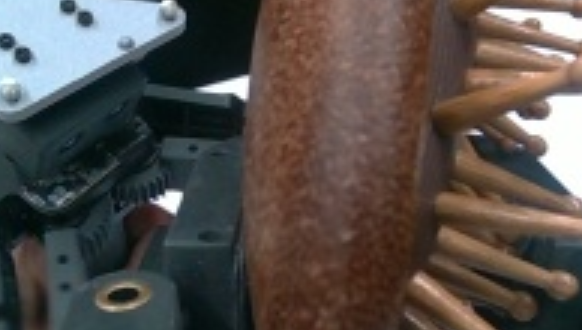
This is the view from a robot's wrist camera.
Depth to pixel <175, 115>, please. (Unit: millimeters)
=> 240 millimeters
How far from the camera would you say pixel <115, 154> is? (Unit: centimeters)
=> 22.3 centimeters
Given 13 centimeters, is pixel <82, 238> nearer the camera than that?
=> no
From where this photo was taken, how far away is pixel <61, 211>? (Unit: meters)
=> 0.208 meters
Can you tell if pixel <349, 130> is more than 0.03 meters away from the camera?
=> yes
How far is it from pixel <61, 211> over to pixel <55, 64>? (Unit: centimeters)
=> 4.7 centimeters
